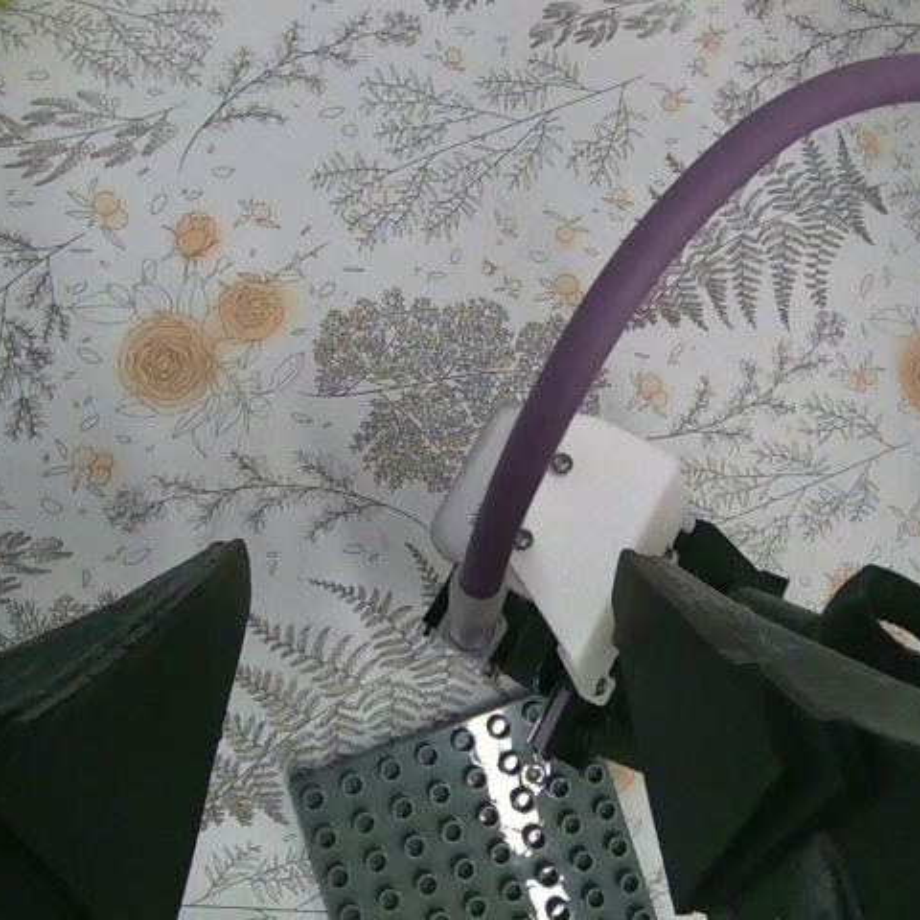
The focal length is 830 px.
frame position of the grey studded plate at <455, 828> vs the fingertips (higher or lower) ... lower
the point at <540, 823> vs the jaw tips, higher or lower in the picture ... lower
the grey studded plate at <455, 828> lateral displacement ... right 1 centimetre
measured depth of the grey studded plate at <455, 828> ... 34 centimetres
